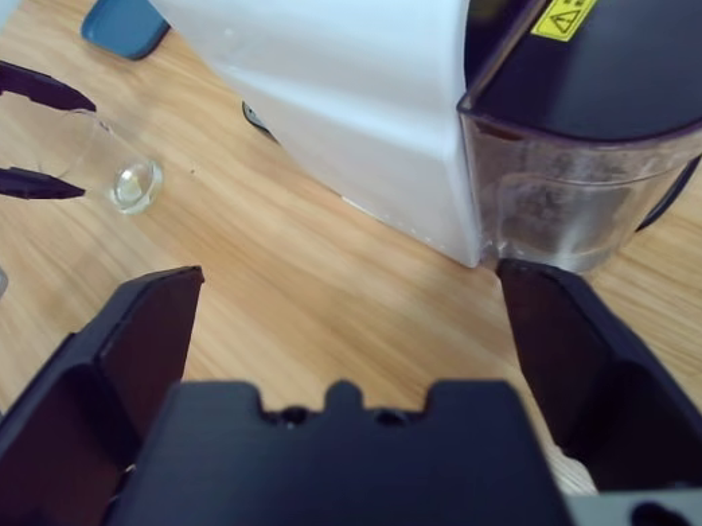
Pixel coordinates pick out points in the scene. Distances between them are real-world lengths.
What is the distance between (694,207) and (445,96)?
218 millimetres

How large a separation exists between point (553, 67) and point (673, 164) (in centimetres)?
4.6

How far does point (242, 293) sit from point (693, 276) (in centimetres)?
32.0

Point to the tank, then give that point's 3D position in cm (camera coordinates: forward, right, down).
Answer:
(585, 176), at (13.1, 7.5, -2.7)

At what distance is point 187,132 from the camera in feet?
1.442

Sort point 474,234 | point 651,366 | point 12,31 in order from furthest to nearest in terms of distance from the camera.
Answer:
point 12,31 → point 474,234 → point 651,366

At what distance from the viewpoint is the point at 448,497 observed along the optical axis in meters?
0.043

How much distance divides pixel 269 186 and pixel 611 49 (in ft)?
0.974

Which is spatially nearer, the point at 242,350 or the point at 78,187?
the point at 242,350

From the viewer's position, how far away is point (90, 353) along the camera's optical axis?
0.229 ft

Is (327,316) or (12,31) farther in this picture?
(12,31)

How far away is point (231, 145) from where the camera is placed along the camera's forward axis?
1.346 feet

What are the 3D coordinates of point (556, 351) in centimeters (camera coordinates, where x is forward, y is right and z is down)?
(9.0, 4.6, 2.0)

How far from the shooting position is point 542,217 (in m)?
0.173

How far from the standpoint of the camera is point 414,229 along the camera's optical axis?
284 millimetres

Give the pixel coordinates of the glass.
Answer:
(133,187)

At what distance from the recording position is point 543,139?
0.122 metres

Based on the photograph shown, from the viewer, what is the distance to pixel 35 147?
528mm

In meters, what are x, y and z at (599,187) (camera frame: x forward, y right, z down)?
(0.136, 0.082, -0.025)
